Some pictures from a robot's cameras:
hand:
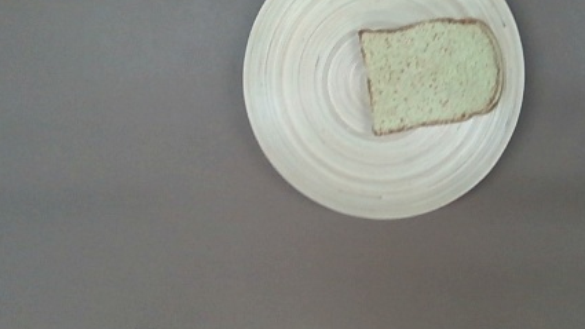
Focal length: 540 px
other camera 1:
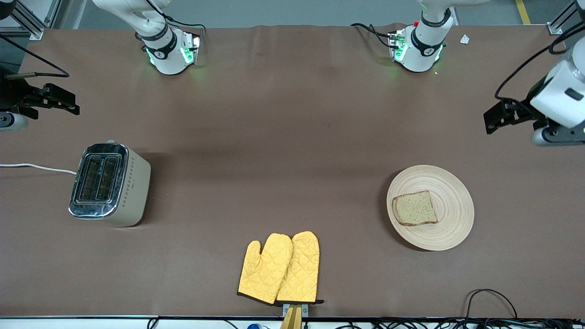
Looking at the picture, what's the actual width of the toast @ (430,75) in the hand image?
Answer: About 6 in, judging by the image.
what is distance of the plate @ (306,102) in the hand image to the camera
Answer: Somewhere near 24 in.
